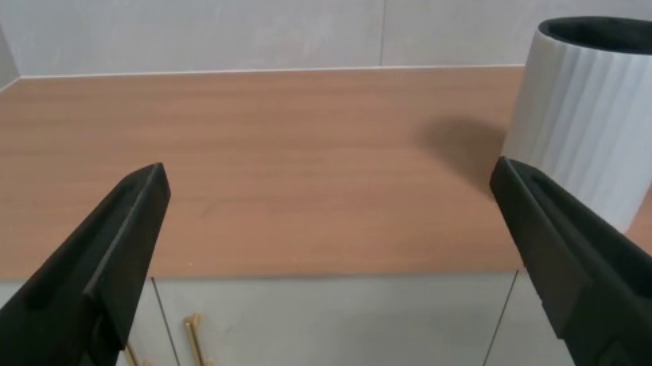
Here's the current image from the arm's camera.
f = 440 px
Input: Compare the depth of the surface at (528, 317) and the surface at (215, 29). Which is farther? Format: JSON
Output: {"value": "surface at (215, 29)"}
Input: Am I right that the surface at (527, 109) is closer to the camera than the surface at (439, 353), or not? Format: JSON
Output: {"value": true}
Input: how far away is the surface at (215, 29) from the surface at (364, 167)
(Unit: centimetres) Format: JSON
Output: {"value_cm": 49.8}
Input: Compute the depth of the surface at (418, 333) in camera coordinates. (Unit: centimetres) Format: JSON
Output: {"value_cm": 53.8}
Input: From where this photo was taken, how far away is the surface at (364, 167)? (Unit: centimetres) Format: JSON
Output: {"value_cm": 60.2}
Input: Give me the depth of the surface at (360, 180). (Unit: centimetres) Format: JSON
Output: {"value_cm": 57.5}
